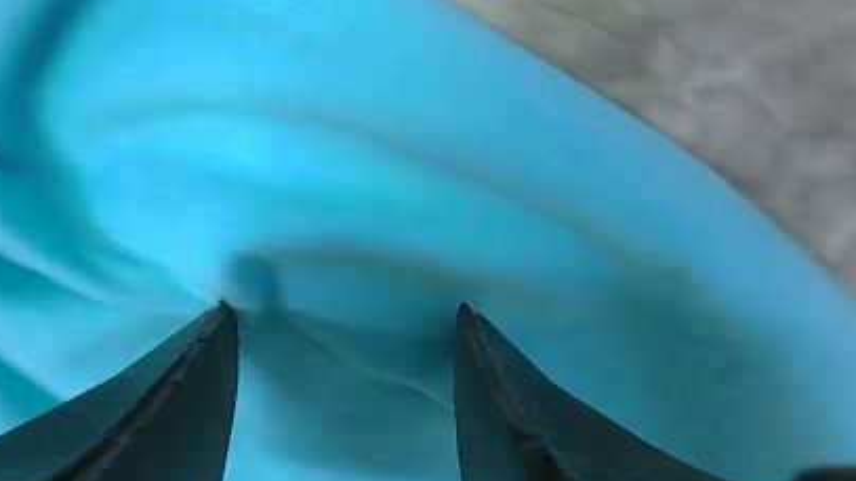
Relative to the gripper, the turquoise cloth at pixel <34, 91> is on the left.
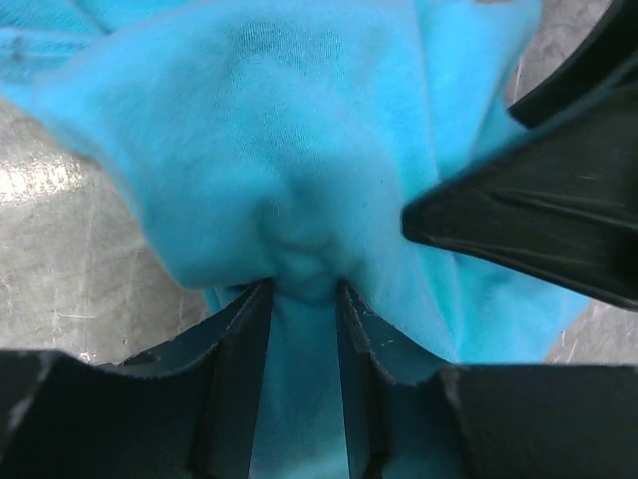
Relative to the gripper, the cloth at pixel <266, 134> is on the left.
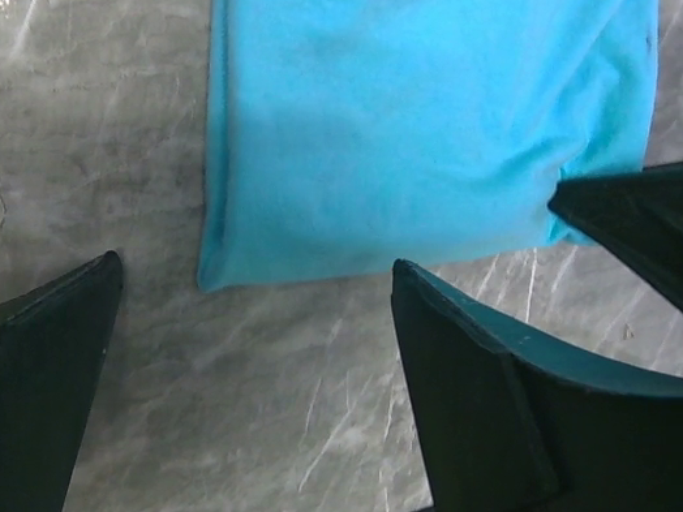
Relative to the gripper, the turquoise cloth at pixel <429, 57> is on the right.
